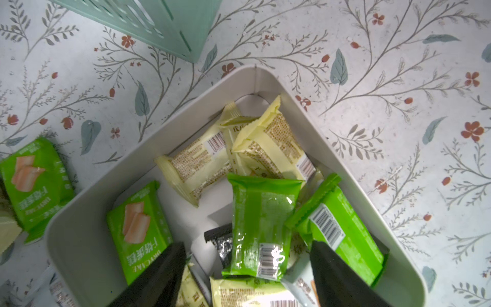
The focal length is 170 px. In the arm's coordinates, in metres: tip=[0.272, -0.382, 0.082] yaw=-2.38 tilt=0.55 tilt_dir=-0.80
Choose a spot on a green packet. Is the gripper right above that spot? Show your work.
Green packet: pixel (261, 212)
Spot straight below the gripper: (245, 230)
Offset right in the image ~ 0.012 m
Offset up in the image ~ 0.012 m
Image right, in the arm's axes = (cos(yaw), sin(yaw)) = (cos(-2.38), sin(-2.38)) = (-0.724, -0.690)
Image up, in the arm's axes = (-sin(yaw), cos(yaw)) = (0.690, -0.724)
Move = offset right * image right + offset up * image up = 0.012 * (-0.724, -0.690) + 0.012 * (0.690, -0.724) = (0.000, -0.017) m
Goal = tip + move = (0.272, -0.382) + (0.000, -0.017) = (0.272, -0.399) m
Length of the move = sqrt(0.000**2 + (-0.017)**2) = 0.017 m
Lined up (within 0.02 m)? 0.017 < 0.02, so yes
